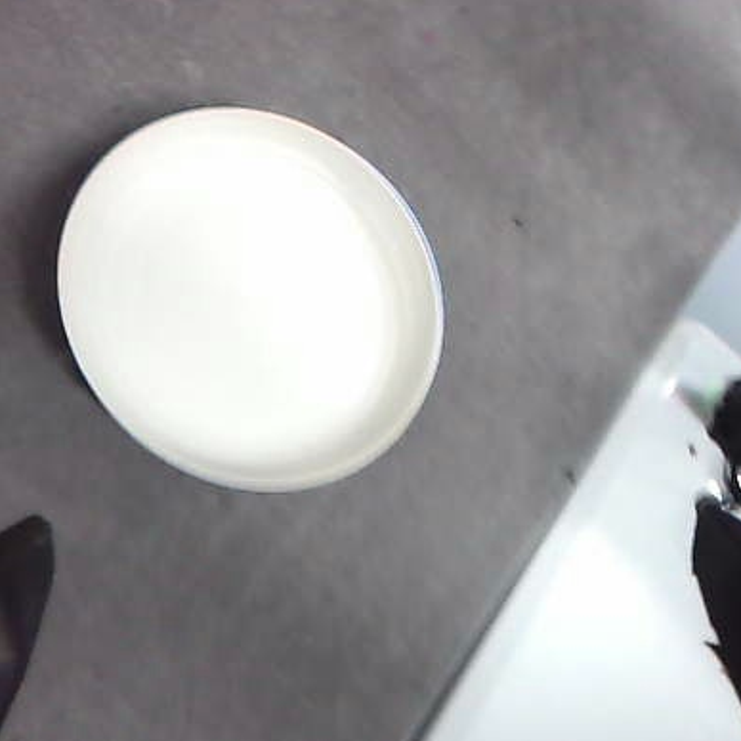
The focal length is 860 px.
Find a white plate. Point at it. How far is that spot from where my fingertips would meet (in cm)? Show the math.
Where the fingertips would meet: pixel (384, 535), depth ≈ 12.3 cm
White plate: pixel (247, 296), depth ≈ 46.7 cm
Forward = object depth − fingertip depth = 46.7 − 12.3 = 34.4 cm
Right of the fingertips ≈ -7.1 cm
Down from the fingertips ≈ -4.6 cm
Distance = √(forward² + right² + down²) = √(34.4² + (-7.1)² + (-4.6)²) = 35.4 cm
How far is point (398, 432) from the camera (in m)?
0.458
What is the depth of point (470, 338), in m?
0.523
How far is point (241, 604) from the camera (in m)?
0.433
